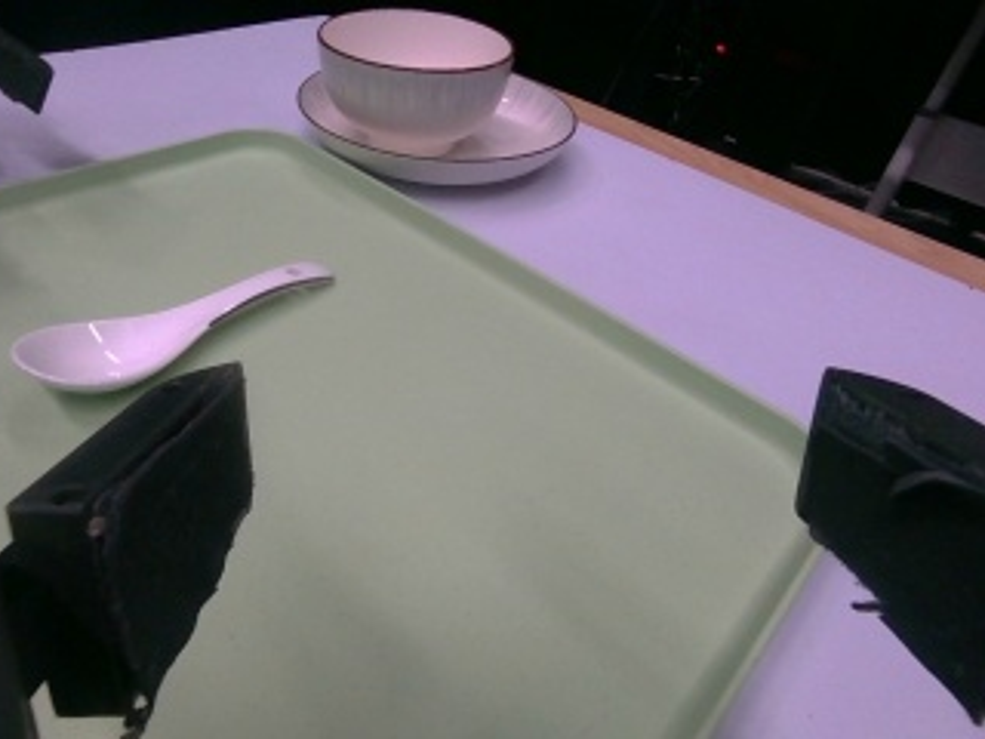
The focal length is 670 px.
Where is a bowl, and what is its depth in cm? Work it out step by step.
Position in the image: (429, 78)
Endpoints: (324, 81), (506, 81)
Apparent size = 506 - 324 = 182 px
Physical size ≈ 10.3 cm
Depth = focal length * physical size / apparent size = 670 * 10.3 / 182 = 37.9 cm
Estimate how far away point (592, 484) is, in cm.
24.1
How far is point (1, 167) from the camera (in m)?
0.367
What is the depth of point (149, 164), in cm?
37.3
